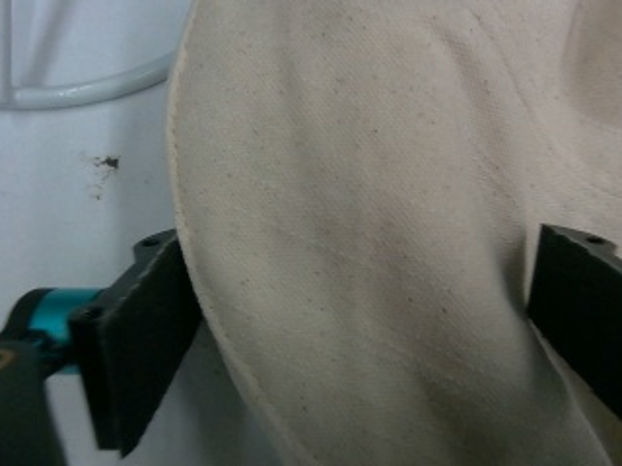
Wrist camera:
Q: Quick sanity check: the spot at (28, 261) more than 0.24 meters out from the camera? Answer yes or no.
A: no
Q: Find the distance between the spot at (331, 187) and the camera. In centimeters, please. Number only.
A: 9.6
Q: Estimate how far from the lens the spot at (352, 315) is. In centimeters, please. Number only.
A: 9.1
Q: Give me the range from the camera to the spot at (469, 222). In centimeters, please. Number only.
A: 10.1
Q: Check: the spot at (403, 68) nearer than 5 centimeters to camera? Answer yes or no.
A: no
